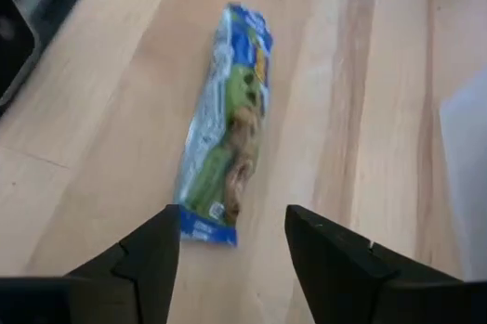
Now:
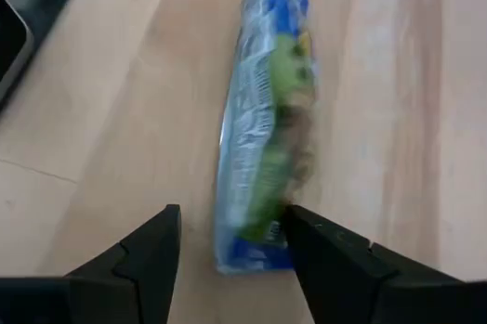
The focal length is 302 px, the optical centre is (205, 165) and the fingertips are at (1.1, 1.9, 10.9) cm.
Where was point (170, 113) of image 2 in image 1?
[152, 119]
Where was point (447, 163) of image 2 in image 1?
[361, 171]
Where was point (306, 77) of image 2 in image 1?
[255, 98]
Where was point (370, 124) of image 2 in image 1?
[307, 138]
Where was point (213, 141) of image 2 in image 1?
[182, 142]
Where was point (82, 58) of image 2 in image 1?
[80, 67]
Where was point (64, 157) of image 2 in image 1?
[62, 148]
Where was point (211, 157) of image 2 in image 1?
[180, 154]
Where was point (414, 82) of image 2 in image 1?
[342, 108]
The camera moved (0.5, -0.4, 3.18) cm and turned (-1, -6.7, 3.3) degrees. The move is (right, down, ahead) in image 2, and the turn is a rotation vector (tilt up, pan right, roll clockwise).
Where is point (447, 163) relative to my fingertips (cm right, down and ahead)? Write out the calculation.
Same point in image 1: (361, 171)
Lens distortion: small
With the camera's turn undone = (361, 171) rotated by (1, 6.7, -3.3) degrees = (409, 155)
Parallax in x = 409 - 447 = -38 px
Pixels from centre = 409 - 205 = 204 px
Depth = (focal length * move right - pixels from centre * move ahead) / parallax = (302 * 0.5 - 204 * 3.18) / (-38) = (151 - 648.72) / (-38) = -497.72 / (-38) = 13.1 cm
Right of the camera = (x - centre x) * depth / focal length = (447 - 205) * 13.1 / 302 = 10.5 cm
Down from the camera = (y - centre y) * depth / focal length = (163 - 165) * 13.1 / 302 = -0.1 cm
From the fingertips = (right, down, depth) - fingertips = (10.5, -0.1, 13.1) - (1.1, 1.9, 10.9) = (9.4, -2.0, 2.2) cm
If I closed now, would that point be between the fingertips? no
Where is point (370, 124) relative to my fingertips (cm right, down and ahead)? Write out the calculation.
Same point in image 1: (307, 138)
Lens distortion: small
With the camera's turn undone = (307, 138) rotated by (1, 6.7, -3.3) degrees = (346, 124)
Parallax in x = 346 - 370 = -24 px
Pixels from centre = 346 - 205 = 141 px
Depth = (focal length * move right - pixels from centre * move ahead) / parallax = (302 * 0.5 - 141 * 3.18) / (-24) = (151 - 448.38) / (-24) = -297.38 / (-24) = 12.4 cm
Right of the camera = (x - centre x) * depth / focal length = (370 - 205) * 12.4 / 302 = 6.8 cm
Down from the camera = (y - centre y) * depth / focal length = (124 - 165) * 12.4 / 302 = -1.7 cm
From the fingertips = (right, down, depth) - fingertips = (6.8, -1.7, 12.4) - (1.1, 1.9, 10.9) = (5.7, -3.6, 1.5) cm
If I closed now, would that point be between the fingertips? no
